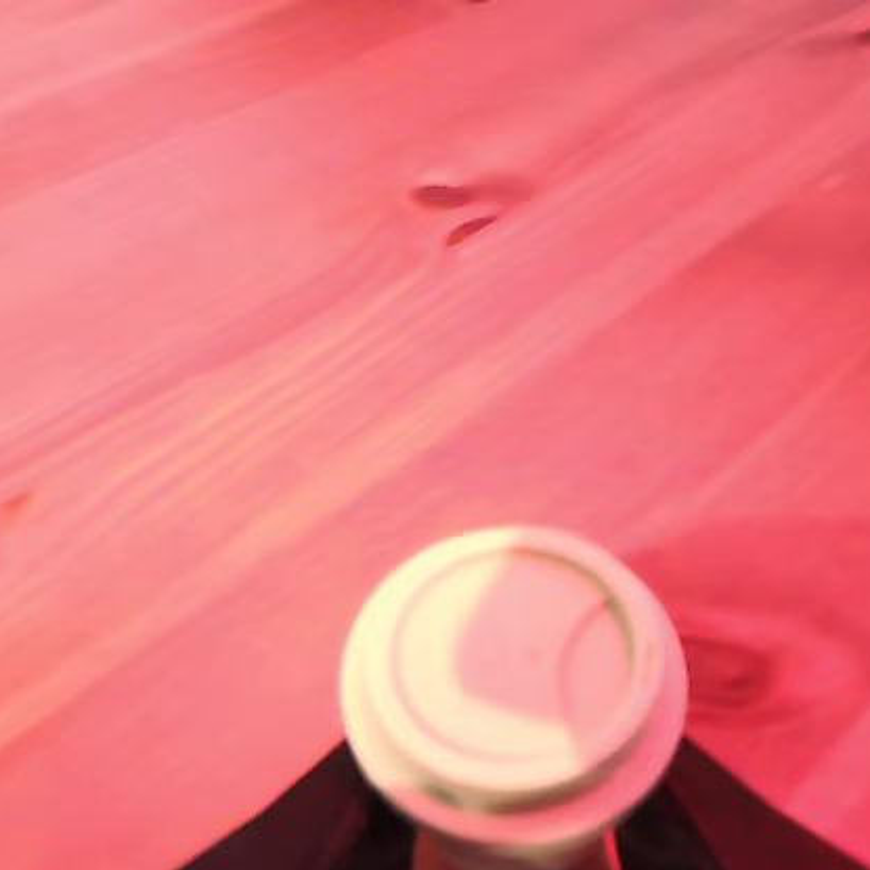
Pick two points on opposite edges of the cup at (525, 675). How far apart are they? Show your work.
Actual size ≈ 3.3 cm
Opposite edges: (395, 806), (629, 572)
Size in pixels = √((629 - 395)² + (806 - 572)²) = 331 px
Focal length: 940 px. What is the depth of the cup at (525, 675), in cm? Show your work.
Distance from the camera = focal length · actual size / size in pixels = 940 · 3.3 / 331 = 9.4 cm
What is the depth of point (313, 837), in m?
0.088
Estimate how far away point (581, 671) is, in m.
0.091
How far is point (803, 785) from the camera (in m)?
0.142
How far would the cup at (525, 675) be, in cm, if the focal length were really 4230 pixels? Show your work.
Distance from the camera = focal length · actual size / size in pixels = 4230 · 3.3 / 331 = 42.2 cm
